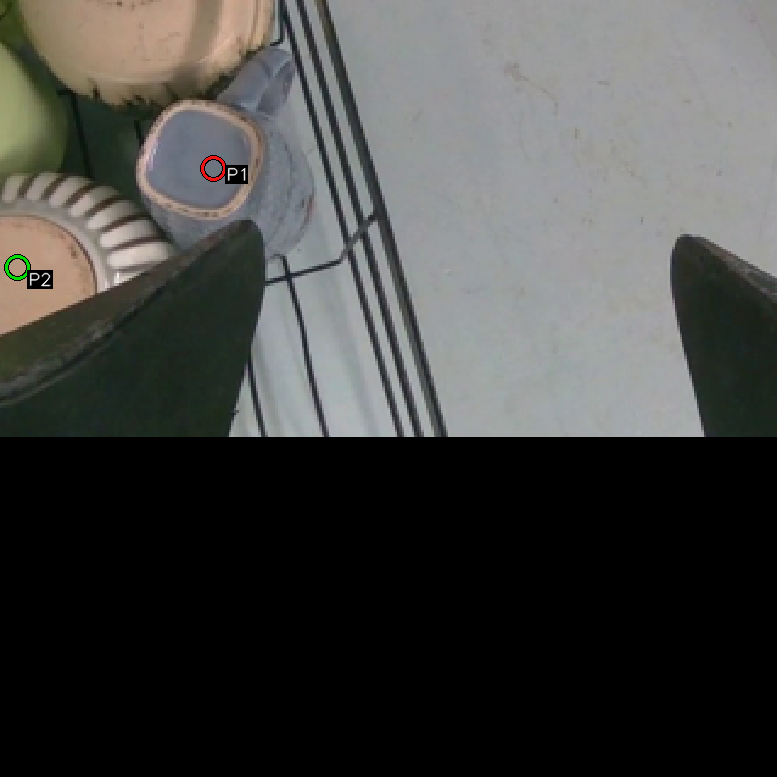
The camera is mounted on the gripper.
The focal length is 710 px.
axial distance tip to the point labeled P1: 8.5 cm.
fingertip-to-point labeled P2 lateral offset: Left: 16.1 cm.
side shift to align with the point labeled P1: Left: 9.3 cm.
